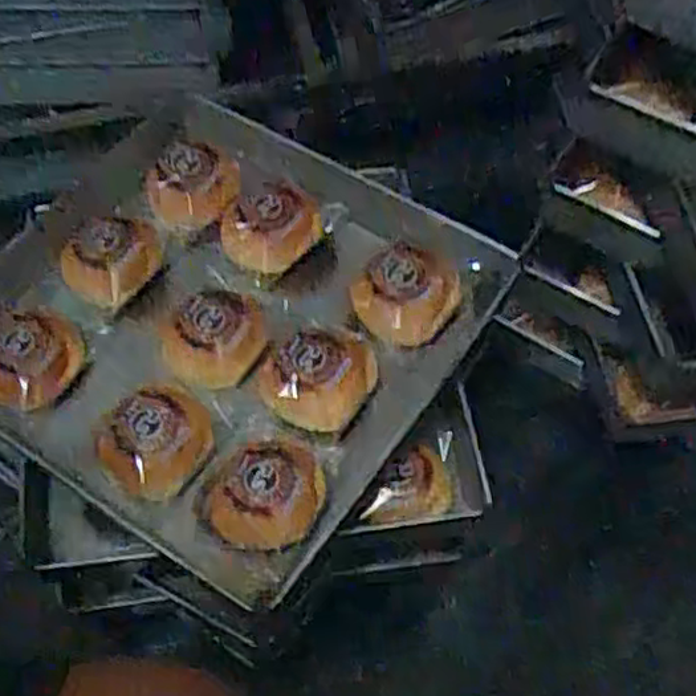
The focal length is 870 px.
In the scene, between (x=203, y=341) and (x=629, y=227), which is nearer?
(x=203, y=341)

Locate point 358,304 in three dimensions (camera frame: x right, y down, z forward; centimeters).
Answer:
(0.9, -4.0, 82.6)

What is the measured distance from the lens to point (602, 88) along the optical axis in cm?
79.7

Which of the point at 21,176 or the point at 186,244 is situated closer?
the point at 186,244

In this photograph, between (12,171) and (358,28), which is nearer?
(358,28)

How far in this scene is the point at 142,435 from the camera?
2.404ft

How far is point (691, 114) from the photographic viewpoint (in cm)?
78.0

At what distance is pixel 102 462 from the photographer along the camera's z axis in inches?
29.63

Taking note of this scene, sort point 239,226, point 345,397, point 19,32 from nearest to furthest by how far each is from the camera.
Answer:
1. point 345,397
2. point 239,226
3. point 19,32

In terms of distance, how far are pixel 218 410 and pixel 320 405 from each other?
93 mm

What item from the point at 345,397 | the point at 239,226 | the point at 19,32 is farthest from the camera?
the point at 19,32

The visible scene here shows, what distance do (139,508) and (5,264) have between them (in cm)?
32.8

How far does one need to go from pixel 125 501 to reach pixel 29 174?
0.547 metres

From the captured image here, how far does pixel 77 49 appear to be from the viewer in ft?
3.430

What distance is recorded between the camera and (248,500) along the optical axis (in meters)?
0.699

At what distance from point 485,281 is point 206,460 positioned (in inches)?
12.33

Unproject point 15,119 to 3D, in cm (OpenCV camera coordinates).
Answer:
(-42.0, -28.7, 109.1)

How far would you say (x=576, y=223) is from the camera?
3.042ft

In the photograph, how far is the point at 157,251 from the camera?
861 mm

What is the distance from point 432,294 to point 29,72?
610mm

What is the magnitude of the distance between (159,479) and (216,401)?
95 millimetres

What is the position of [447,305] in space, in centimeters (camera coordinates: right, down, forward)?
(9.2, -3.8, 82.8)

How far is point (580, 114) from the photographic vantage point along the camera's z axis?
2.727 feet
